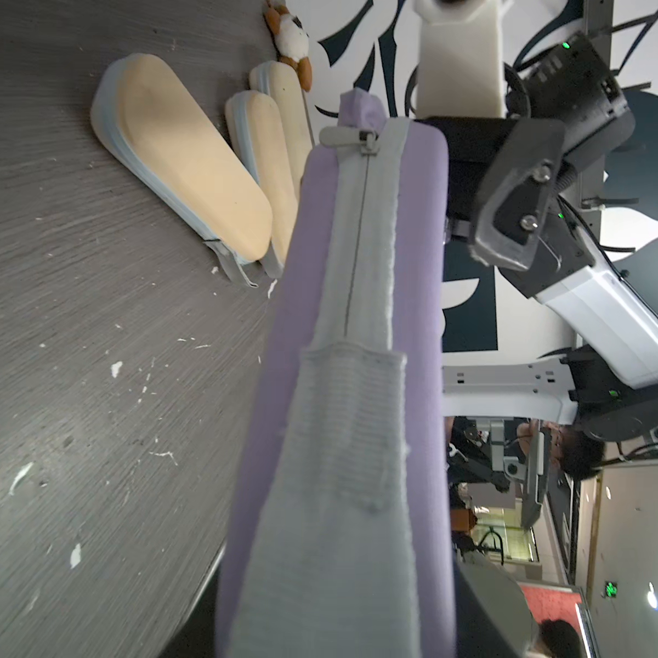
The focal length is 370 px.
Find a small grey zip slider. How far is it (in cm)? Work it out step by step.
Position in the image: (336, 135)
Edge pixels: (319, 135), (377, 143)
Span in pixels = sqrt((377 - 319)**2 + (143 - 135)**2) = 59 px
True span ~ 1.9 cm
Depth = focal length * true span / span in pixels = 370 * 1.9 / 59 = 11.9 cm
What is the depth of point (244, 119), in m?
0.380
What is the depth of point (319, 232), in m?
0.101
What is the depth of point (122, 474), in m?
0.251
